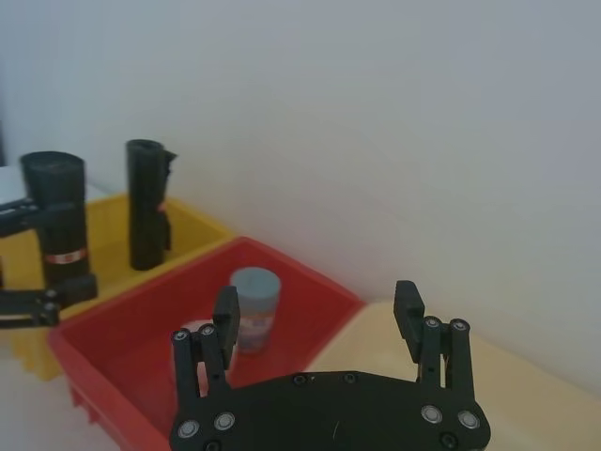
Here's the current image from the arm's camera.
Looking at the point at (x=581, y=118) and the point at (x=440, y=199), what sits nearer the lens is the point at (x=581, y=118).
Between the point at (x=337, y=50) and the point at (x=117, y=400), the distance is 351 millimetres.
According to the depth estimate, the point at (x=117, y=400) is 246 millimetres from the camera.
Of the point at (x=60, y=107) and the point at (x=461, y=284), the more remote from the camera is the point at (x=60, y=107).
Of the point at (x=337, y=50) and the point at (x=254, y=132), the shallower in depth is the point at (x=337, y=50).
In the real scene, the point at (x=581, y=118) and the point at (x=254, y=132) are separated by 323 millimetres, point to point.
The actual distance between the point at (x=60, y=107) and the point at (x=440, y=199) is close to 639 millimetres.
